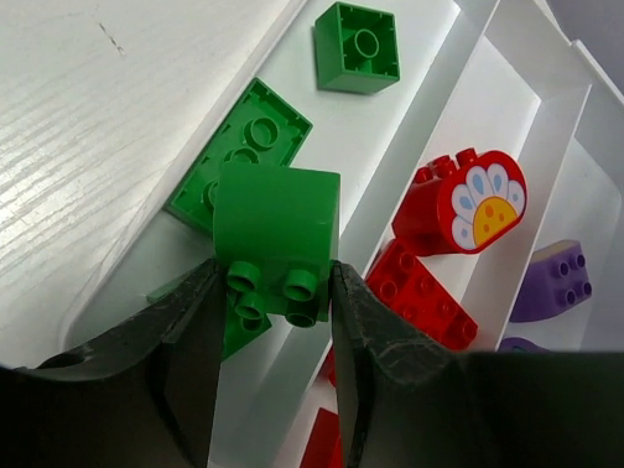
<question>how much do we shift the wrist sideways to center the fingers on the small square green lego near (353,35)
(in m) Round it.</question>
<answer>0.03 m right</answer>
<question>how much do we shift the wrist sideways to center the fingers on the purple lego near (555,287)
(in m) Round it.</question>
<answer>0.15 m right</answer>
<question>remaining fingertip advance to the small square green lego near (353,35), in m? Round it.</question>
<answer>0.12 m</answer>
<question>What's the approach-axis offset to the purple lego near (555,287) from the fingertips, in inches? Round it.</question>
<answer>2 in</answer>
